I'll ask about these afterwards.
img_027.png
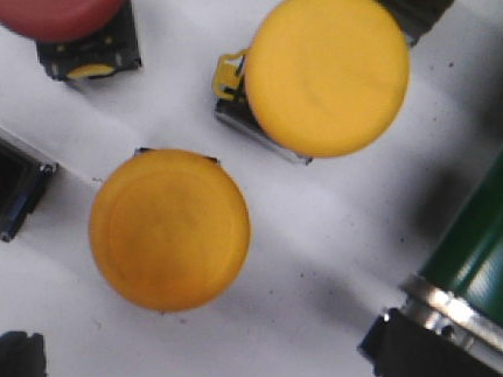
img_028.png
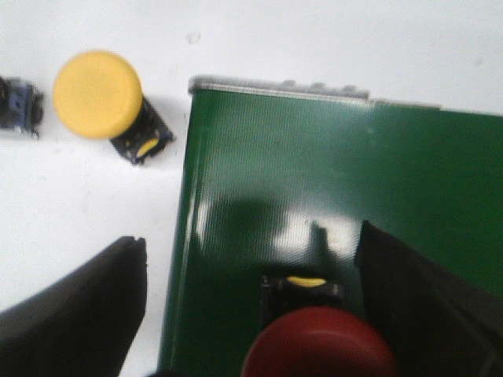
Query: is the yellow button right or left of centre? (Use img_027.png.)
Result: Left
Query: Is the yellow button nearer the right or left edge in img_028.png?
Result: Left
